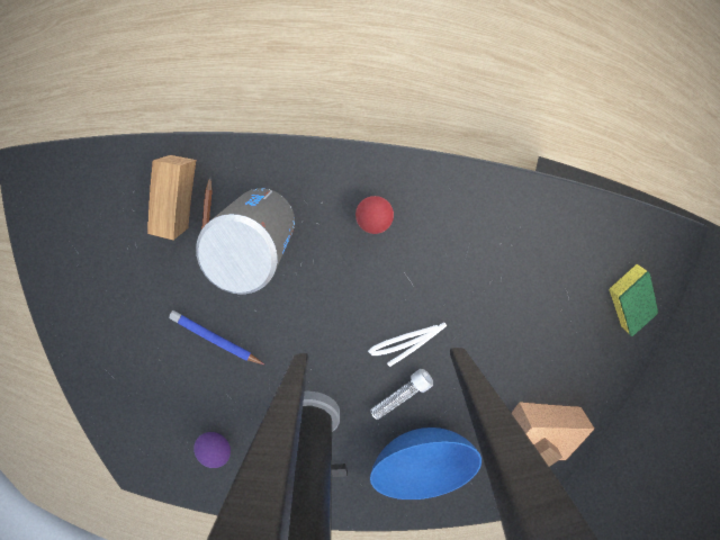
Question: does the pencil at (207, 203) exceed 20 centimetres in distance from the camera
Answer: Yes.

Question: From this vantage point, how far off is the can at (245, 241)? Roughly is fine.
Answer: Approx. 28 centimetres.

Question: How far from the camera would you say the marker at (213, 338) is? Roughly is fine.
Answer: Approx. 43 centimetres.

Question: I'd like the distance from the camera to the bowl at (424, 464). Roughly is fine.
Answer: Approx. 57 centimetres.

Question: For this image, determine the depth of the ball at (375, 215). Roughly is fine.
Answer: Approx. 34 centimetres.

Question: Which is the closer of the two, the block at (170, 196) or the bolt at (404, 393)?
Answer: The block.

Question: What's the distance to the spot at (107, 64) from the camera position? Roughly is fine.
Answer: Approx. 83 centimetres.

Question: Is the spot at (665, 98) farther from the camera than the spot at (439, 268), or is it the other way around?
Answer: The spot at (665, 98).

